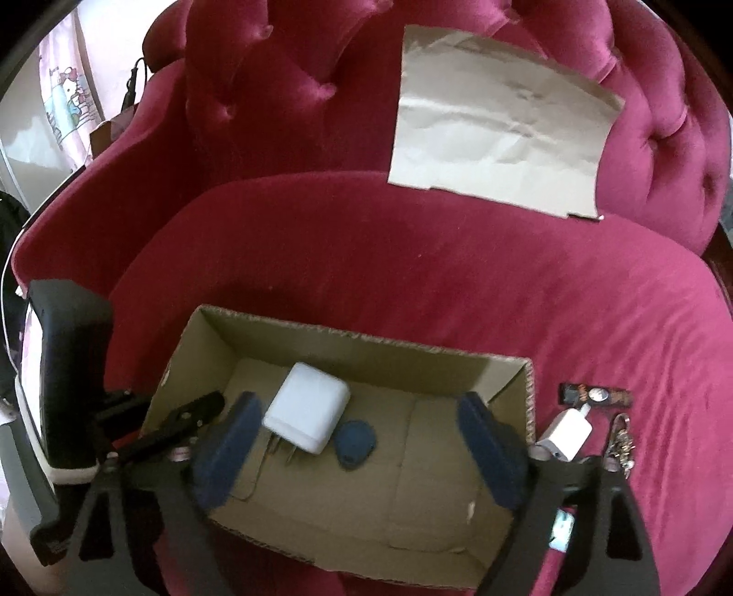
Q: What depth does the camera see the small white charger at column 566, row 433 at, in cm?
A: about 13.8 centimetres
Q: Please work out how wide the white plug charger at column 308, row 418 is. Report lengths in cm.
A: about 4.4 centimetres
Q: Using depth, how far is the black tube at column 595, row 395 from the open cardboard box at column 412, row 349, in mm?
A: about 164 millimetres
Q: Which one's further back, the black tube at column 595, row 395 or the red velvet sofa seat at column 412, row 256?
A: the red velvet sofa seat
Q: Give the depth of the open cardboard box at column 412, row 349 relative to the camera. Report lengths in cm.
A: about 14.1 centimetres
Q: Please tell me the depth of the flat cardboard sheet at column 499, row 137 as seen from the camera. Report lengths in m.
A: about 0.284 metres
